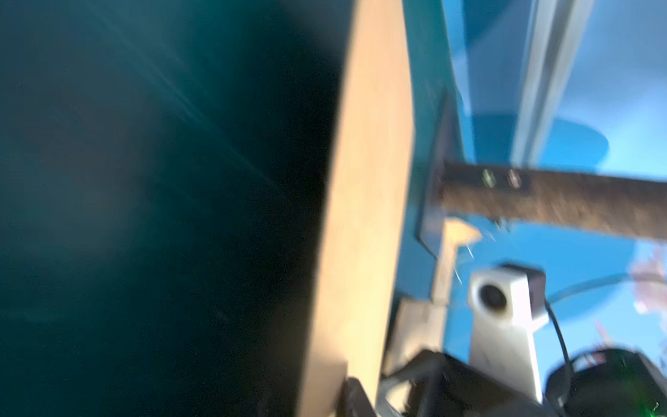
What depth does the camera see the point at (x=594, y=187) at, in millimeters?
Around 295 mm
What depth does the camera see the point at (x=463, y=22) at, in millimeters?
Around 281 mm
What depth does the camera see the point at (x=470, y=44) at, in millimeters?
Around 304 mm
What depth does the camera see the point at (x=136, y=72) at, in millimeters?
Around 58 mm
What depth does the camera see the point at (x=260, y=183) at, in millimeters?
Around 94 mm
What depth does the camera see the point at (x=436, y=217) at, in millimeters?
Around 358 mm
